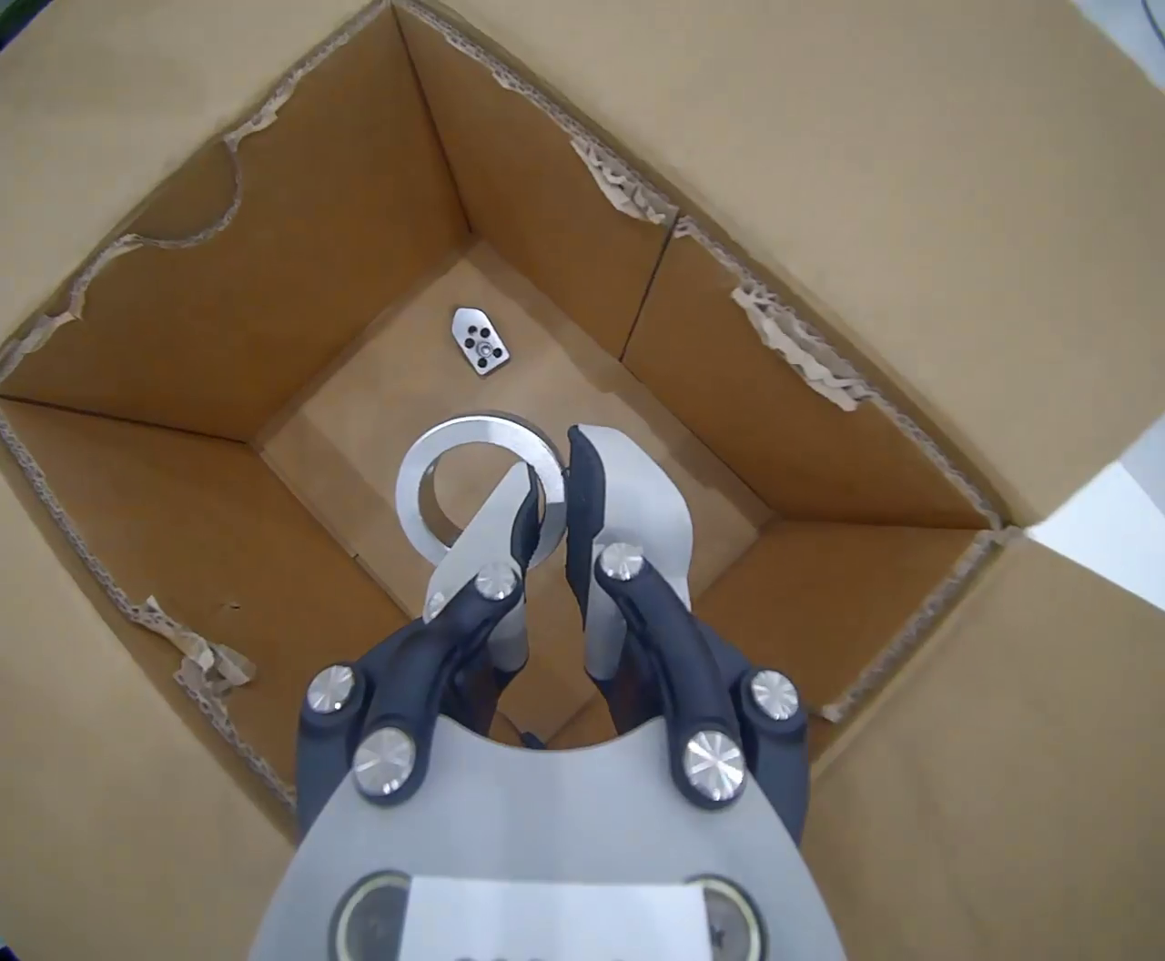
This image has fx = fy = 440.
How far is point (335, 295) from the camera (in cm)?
25.3
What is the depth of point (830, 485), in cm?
19.8
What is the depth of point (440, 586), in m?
0.089
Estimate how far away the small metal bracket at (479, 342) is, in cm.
28.1
